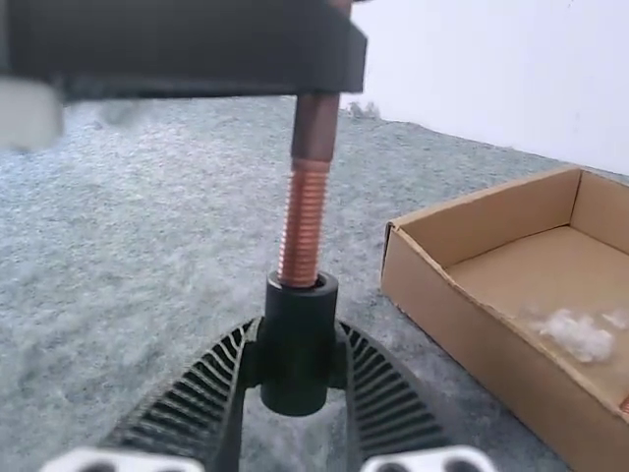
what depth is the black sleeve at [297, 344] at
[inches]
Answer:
Maybe 4.5 in.
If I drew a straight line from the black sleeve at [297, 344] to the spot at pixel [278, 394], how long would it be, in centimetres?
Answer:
They're about 1.6 cm apart.
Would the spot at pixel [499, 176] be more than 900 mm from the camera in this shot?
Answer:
no
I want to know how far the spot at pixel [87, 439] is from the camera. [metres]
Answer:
0.164 m.
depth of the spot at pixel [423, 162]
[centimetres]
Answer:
I'd estimate 44.4 cm.
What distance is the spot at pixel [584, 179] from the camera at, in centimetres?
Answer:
Approximately 29.7 cm.
